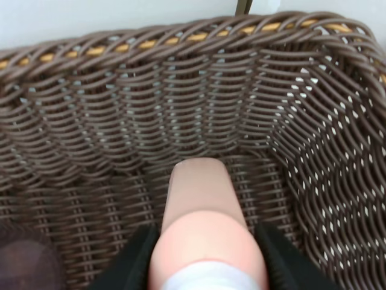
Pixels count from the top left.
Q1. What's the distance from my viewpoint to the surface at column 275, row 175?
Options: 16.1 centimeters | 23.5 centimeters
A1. 23.5 centimeters

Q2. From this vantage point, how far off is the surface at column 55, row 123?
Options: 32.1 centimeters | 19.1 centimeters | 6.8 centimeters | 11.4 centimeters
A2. 19.1 centimeters

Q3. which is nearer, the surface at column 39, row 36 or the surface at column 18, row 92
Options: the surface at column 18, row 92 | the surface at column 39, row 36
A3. the surface at column 18, row 92

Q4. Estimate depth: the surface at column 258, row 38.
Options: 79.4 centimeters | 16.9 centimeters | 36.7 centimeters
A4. 16.9 centimeters

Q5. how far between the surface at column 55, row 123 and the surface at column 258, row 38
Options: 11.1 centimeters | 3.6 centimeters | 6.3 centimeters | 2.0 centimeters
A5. 11.1 centimeters

